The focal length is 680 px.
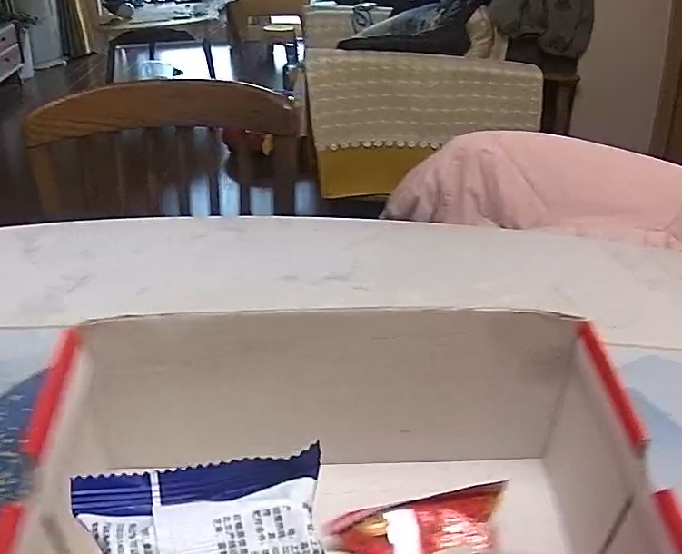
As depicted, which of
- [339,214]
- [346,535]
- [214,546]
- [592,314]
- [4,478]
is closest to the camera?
[214,546]

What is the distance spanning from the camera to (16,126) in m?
3.318

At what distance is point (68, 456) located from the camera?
0.978ft

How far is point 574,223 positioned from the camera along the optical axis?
78.7 centimetres

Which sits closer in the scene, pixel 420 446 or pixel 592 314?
pixel 420 446

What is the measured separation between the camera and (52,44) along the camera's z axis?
14.231 feet

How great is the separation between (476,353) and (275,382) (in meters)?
0.112

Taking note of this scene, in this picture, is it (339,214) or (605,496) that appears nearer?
(605,496)

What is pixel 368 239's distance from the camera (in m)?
0.647

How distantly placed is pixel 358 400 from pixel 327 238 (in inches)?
11.43

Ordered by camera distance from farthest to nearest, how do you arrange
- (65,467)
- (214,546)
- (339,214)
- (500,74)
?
1. (339,214)
2. (500,74)
3. (65,467)
4. (214,546)

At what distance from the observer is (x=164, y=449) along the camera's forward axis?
38.2cm

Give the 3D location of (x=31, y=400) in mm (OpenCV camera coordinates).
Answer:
(-220, 83, 442)

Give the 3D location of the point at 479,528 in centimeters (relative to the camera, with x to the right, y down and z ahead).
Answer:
(7.2, 12.2, 31.9)

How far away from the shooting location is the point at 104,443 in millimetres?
374

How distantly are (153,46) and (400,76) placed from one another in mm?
2817

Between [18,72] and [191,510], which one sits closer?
[191,510]

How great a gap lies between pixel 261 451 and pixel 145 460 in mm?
71

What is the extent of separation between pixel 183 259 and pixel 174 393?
0.265 metres

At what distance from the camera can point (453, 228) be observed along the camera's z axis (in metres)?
0.677

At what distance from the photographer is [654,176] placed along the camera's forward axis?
0.766 metres

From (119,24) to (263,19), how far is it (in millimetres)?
1368

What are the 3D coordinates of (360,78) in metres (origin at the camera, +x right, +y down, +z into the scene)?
(0.070, -0.577, 1.911)
